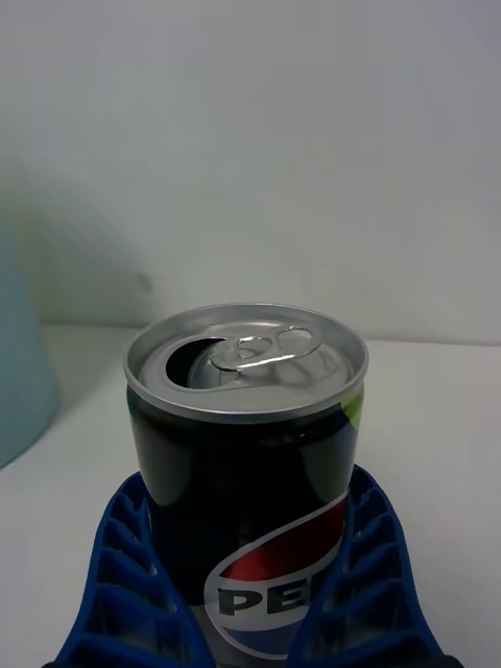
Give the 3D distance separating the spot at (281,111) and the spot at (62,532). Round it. In the real scene, the spot at (281,111) and the spot at (62,532) are separated by 0.31 metres, point to point.
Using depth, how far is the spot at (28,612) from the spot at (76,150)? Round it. distance from the spot at (28,612) to the spot at (76,150) is roughly 0.31 metres
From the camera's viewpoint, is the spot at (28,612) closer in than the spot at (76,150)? Yes
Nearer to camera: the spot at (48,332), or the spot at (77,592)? Depth-wise, of the spot at (48,332) and the spot at (77,592), the nearer is the spot at (77,592).
